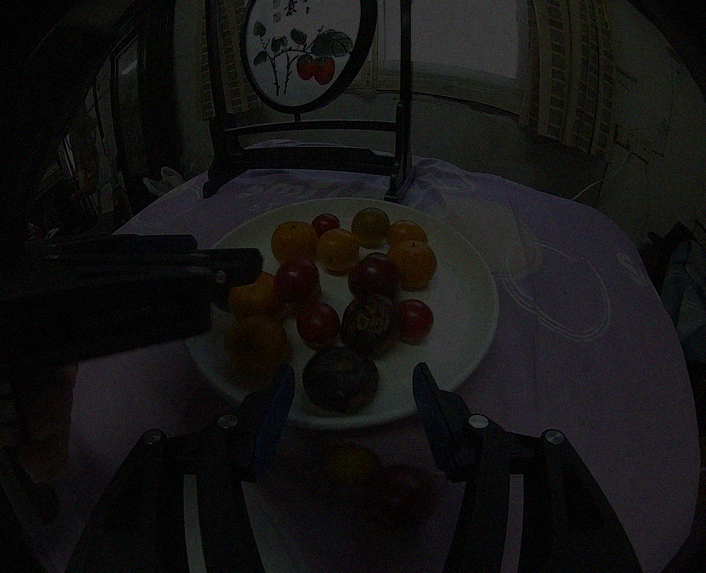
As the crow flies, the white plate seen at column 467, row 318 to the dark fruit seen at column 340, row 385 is 11.4 cm.
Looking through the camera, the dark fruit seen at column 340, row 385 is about 13.8 cm away.
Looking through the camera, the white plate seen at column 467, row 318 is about 19.5 cm away.
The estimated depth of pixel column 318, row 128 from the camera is 35.0 cm.
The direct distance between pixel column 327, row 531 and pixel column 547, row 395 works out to 17.3 cm.
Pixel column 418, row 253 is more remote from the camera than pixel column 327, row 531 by 10.4 cm.
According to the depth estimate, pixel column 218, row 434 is 6.7 cm from the camera.
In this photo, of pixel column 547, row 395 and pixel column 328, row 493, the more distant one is pixel column 547, row 395.
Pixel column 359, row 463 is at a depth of 12.4 cm.
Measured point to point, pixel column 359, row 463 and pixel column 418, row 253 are 16.0 cm apart.
